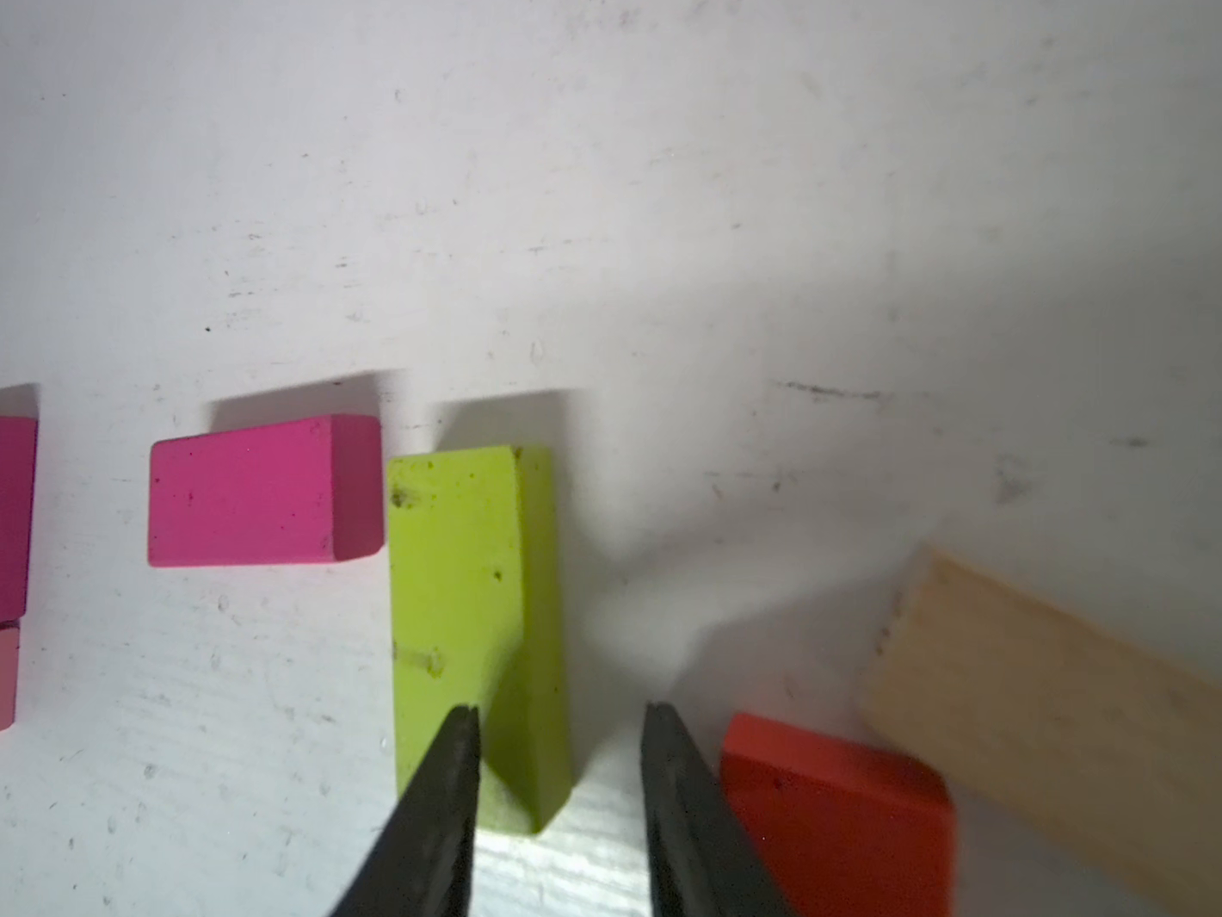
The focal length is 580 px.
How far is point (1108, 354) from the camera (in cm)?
8.2
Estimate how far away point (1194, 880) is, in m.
0.07
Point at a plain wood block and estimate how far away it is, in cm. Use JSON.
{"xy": [1210, 801], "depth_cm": 6.5}
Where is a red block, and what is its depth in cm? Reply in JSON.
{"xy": [842, 808], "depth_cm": 7.9}
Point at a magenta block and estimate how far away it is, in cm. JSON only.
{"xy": [268, 495], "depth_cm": 12.5}
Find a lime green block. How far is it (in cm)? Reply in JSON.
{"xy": [470, 503], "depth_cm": 10.5}
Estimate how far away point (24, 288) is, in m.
0.20
